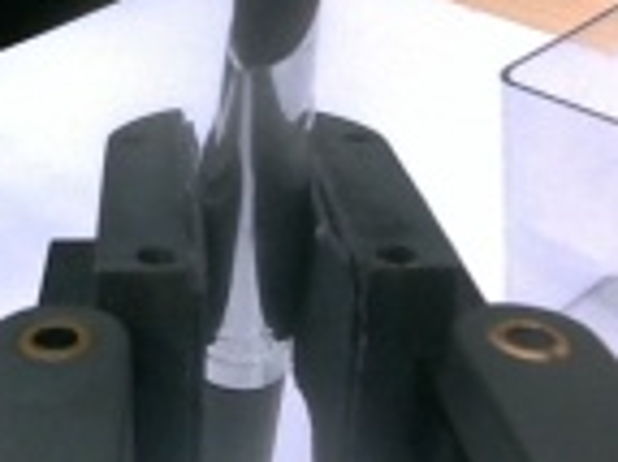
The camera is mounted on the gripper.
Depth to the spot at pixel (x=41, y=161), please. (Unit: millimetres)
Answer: 429 mm
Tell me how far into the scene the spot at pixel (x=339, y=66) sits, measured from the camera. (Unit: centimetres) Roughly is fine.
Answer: 47 cm
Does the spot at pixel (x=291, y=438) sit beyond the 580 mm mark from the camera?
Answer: no
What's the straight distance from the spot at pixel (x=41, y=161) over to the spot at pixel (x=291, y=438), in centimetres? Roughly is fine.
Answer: 20 cm
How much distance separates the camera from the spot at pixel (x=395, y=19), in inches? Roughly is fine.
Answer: 20 in
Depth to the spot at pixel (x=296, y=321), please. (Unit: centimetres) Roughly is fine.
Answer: 9 cm
